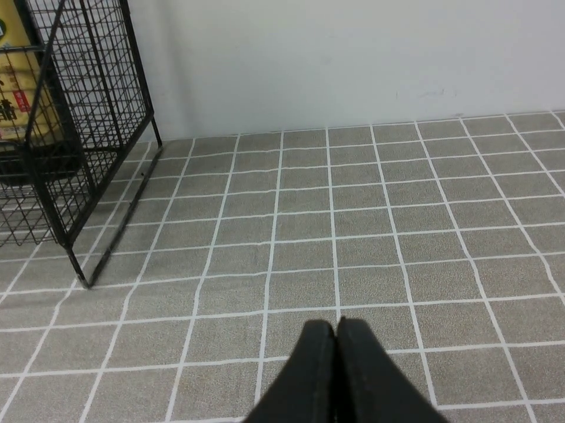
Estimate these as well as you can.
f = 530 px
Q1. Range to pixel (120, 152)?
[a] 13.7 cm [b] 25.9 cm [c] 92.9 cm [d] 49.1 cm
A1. d

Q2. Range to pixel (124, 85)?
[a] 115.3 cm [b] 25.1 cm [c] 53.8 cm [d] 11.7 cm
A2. c

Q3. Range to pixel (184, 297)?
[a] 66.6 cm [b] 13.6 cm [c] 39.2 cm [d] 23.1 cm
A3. c

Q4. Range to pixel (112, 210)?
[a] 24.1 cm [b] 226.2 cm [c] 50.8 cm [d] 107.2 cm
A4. c

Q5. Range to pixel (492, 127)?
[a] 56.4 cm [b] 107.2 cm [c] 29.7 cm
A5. a

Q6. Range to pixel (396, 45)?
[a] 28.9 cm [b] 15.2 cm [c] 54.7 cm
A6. c

